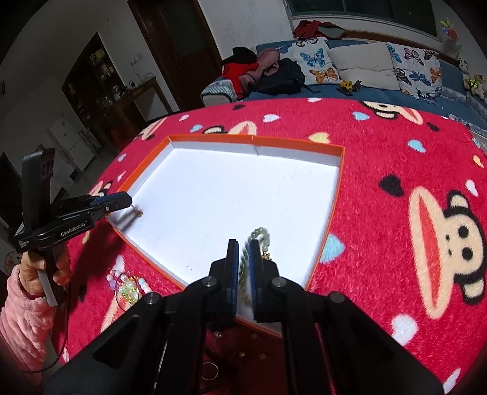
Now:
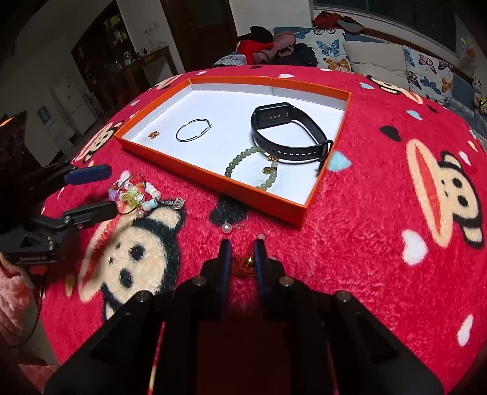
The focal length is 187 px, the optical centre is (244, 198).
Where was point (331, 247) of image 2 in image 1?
hidden
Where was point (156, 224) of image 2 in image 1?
hidden
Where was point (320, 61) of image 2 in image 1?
[307, 74]
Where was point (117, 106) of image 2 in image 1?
[113, 144]
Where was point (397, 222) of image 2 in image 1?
[388, 310]
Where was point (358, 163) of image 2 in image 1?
[353, 244]
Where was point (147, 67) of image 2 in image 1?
[137, 100]
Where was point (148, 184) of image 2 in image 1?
[142, 280]
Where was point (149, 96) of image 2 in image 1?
[135, 150]
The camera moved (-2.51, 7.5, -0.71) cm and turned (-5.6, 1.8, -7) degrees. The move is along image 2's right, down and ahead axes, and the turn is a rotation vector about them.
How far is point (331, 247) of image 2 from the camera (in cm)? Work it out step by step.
Same point in image 1: hidden, so can't triangulate
Depth by eye ≈ 12.1 cm
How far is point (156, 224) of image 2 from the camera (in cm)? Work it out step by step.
Same point in image 1: hidden, so can't triangulate
Depth by eye ≈ 15.7 cm
